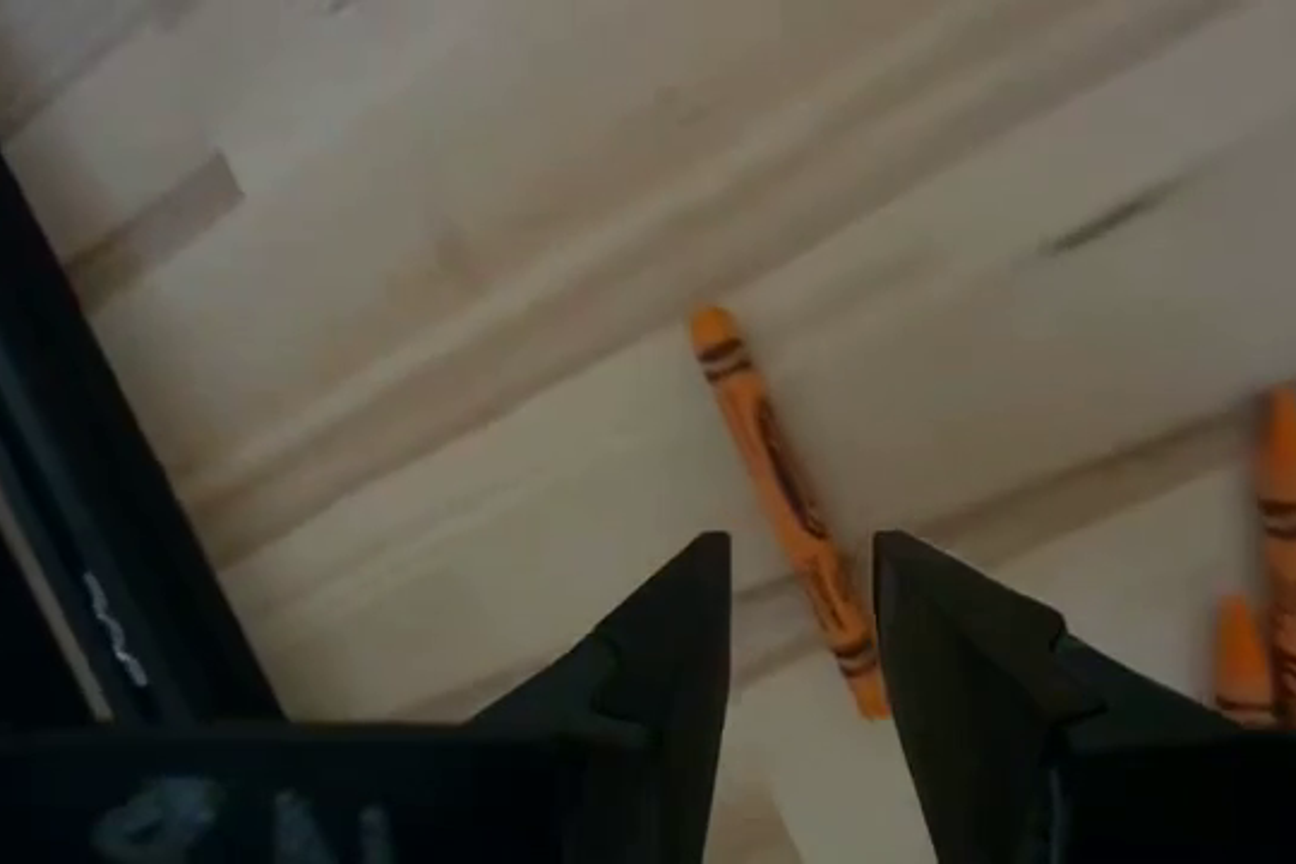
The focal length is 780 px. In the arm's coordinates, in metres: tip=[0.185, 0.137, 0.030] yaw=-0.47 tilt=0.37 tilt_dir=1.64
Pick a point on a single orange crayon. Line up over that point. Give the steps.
Single orange crayon: at (781, 481)
Going straight down, the gripper lands at: (843, 530)
Gap right in the image ≈ -0.012 m
Gap up in the image ≈ 0.010 m
Image right, in the arm's axes = (cos(yaw), sin(yaw)) = (cos(-0.47), sin(-0.47)) = (0.892, -0.453)
Image up, in the arm's axes = (-sin(yaw), cos(yaw)) = (0.453, 0.892)
Move = gap right × image right + gap up × image up = -0.012 × (0.892, -0.453) + 0.010 × (0.453, 0.892) = (-0.006, 0.014) m
New position = tip + move = (0.185, 0.137) + (-0.006, 0.014) = (0.179, 0.151) m
Length of the move = √((-0.006)² + 0.014²) = 0.015 m
Lined up already (within 0.02 m)? 0.015 < 0.02, so yes
